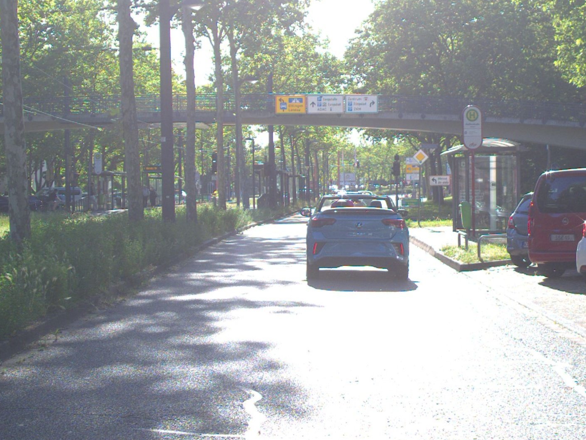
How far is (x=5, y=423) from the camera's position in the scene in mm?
9468

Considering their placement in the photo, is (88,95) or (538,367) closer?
(538,367)

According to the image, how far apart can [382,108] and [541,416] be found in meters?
68.6

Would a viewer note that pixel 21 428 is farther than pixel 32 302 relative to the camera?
No

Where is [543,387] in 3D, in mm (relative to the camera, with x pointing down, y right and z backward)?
(1316, 1988, -11323)

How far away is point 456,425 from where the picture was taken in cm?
955

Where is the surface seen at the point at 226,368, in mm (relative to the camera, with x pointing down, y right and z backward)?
(1289, -588, -12584)

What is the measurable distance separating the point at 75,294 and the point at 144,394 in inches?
214

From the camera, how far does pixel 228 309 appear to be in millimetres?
18482

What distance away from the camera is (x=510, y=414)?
393 inches

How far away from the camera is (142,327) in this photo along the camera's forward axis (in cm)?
1591

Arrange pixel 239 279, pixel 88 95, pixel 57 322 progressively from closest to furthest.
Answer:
pixel 57 322
pixel 239 279
pixel 88 95

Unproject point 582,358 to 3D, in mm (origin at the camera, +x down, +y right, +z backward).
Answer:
(1285, 2699, -13346)

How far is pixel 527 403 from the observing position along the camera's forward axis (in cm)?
1048

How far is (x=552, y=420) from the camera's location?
9.77 m

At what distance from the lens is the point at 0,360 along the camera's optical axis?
12036mm

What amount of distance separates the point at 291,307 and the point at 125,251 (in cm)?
397

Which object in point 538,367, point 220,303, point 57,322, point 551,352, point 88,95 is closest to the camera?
point 538,367

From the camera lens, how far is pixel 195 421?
9535 millimetres

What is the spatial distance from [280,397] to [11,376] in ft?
7.77

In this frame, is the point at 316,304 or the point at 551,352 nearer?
the point at 551,352

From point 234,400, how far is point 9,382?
204cm

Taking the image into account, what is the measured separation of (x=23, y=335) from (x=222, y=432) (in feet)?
14.5
